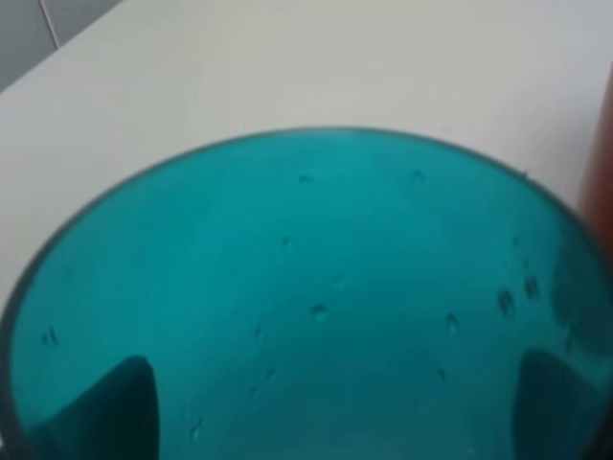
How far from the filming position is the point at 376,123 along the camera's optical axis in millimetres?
293

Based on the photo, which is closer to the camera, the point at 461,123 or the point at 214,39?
the point at 461,123

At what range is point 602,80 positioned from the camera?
0.313 meters

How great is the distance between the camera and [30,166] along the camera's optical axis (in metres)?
0.280

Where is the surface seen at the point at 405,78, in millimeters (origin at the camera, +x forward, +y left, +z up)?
(332, -57, 84)

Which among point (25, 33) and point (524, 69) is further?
point (25, 33)

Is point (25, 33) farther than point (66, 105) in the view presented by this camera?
Yes

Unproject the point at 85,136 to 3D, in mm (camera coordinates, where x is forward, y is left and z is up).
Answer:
(300, 112, 46)

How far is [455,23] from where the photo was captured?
39.2 cm

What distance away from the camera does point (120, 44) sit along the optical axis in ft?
1.315

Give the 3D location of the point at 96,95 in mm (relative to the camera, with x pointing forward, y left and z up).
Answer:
(339, 121, 76)

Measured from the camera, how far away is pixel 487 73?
0.329m

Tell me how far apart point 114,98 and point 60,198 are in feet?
0.326

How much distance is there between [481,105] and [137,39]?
242 mm

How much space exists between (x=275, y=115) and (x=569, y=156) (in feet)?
0.468

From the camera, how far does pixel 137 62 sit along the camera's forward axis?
1.229 ft

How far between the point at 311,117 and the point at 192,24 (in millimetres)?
173

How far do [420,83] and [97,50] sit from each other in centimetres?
21.9

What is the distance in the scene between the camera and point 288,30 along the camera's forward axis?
40.4cm

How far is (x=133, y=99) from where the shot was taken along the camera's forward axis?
0.333 meters

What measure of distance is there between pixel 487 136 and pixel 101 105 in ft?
0.681
